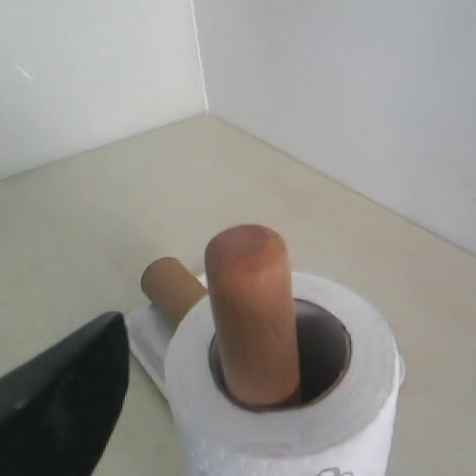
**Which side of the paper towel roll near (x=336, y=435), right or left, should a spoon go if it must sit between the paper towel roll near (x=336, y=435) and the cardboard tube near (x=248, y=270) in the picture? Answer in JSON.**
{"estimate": "left"}

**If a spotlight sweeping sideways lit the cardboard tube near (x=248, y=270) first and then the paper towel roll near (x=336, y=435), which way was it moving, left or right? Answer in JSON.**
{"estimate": "right"}

